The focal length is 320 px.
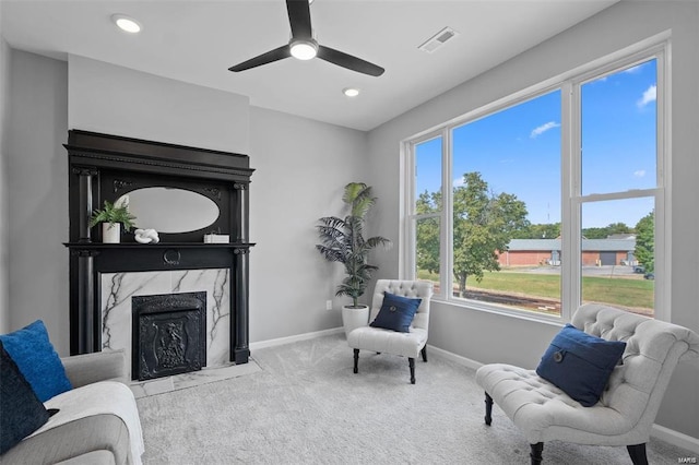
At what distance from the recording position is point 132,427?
1.55 meters

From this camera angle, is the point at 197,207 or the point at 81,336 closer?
the point at 81,336

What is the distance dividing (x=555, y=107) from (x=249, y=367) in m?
3.80

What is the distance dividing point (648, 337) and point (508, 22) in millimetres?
2319

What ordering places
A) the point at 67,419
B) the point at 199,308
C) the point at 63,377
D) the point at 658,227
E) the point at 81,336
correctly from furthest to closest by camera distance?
the point at 199,308 > the point at 81,336 > the point at 658,227 > the point at 63,377 > the point at 67,419

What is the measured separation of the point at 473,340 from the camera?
3.25 m

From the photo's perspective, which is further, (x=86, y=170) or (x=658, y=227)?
(x=86, y=170)

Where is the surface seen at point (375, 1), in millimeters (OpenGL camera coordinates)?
(179, 1609, -2217)

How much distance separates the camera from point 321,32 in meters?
2.54

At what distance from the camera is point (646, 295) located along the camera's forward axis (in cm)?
221

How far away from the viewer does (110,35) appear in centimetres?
256

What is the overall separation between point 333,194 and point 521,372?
10.4ft

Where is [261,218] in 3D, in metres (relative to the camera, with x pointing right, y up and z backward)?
(-1.10, 0.17, -3.97)

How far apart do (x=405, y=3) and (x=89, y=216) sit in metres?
3.10

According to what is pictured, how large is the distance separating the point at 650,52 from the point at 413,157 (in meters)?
2.44

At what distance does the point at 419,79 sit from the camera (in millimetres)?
3279

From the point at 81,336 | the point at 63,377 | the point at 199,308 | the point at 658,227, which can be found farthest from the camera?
the point at 199,308

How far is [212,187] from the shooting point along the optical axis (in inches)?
136

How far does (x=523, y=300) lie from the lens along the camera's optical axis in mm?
2992

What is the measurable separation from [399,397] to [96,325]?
269 centimetres

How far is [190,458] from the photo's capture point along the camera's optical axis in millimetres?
1893

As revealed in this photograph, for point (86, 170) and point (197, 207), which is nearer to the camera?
point (86, 170)

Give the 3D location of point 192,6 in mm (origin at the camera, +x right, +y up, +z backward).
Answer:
(-1110, 1605, -2254)
